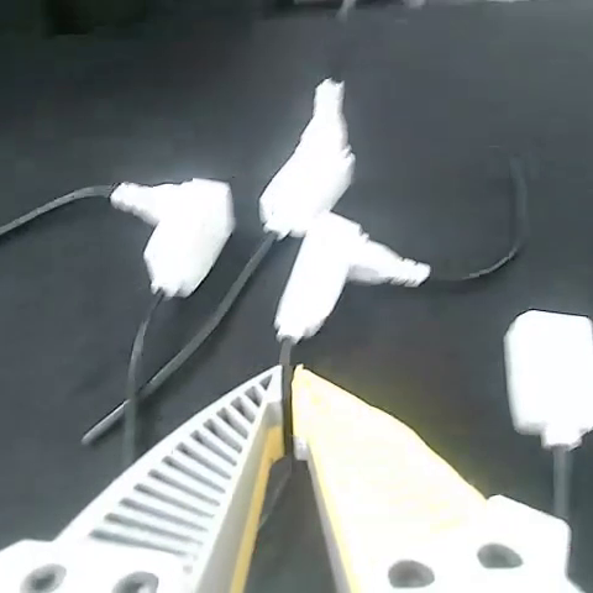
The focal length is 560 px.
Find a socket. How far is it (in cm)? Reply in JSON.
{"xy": [554, 370], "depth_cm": 23.1}
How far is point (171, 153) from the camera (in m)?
0.323
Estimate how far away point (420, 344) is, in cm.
25.8
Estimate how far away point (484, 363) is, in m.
0.254
